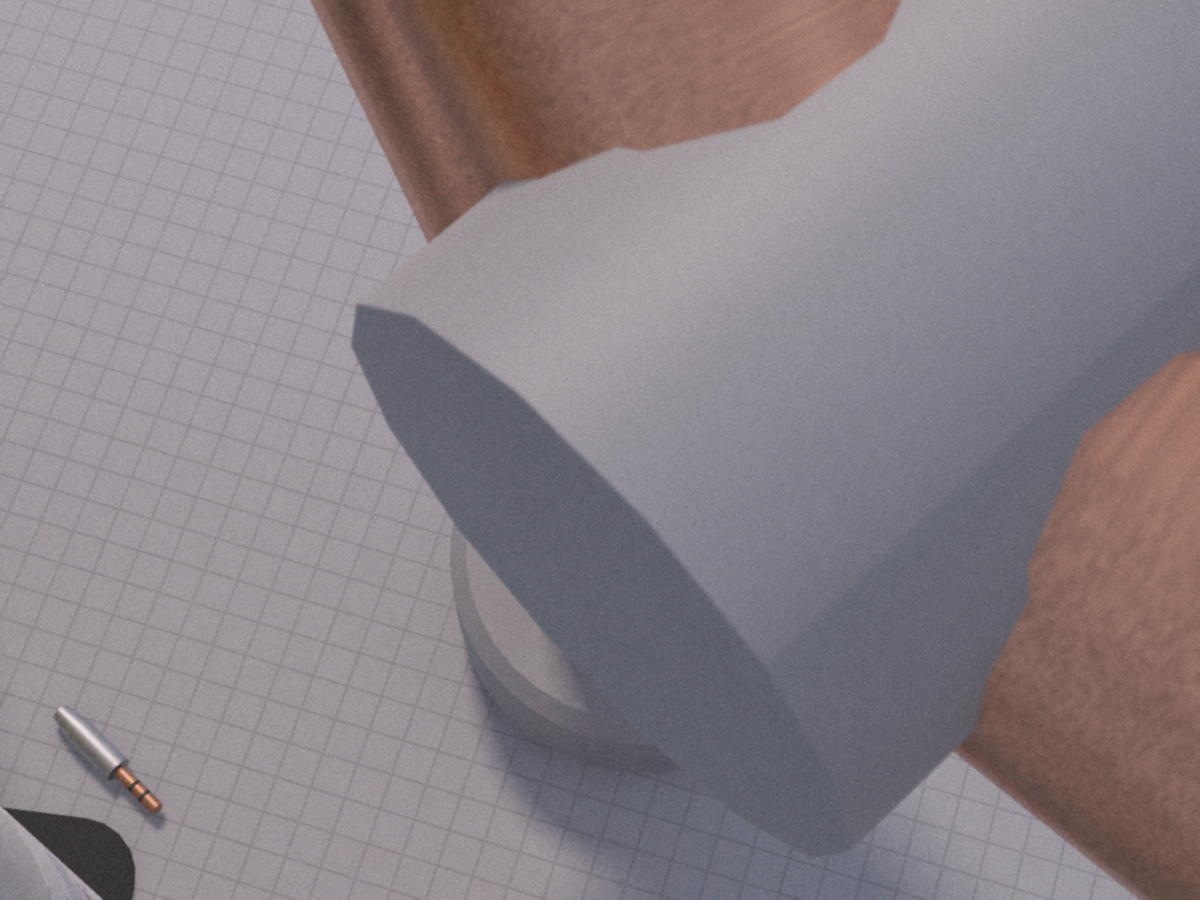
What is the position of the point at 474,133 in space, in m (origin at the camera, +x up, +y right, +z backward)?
(0.030, -0.012, -0.225)

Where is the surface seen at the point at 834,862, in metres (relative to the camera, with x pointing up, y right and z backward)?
(-0.097, 0.055, -0.551)

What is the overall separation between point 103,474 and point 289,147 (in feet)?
0.333

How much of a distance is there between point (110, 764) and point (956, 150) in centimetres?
39.2

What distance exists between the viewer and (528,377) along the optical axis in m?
0.197

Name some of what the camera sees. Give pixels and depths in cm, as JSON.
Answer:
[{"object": "plug", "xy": [103, 755], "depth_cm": 55.5}]

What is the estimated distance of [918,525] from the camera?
0.651 ft

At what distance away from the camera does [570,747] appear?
54.7 cm

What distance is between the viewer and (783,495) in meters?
0.195

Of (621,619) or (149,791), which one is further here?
(149,791)

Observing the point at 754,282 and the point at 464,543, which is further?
the point at 464,543

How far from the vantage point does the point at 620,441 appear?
0.637 feet

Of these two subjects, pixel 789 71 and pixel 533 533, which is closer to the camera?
pixel 789 71

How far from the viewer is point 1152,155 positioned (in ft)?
0.676

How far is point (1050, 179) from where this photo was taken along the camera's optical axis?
0.203 metres

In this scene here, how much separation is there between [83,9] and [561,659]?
0.776 ft

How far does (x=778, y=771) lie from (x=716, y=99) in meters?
0.061

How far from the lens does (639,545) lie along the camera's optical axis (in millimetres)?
199
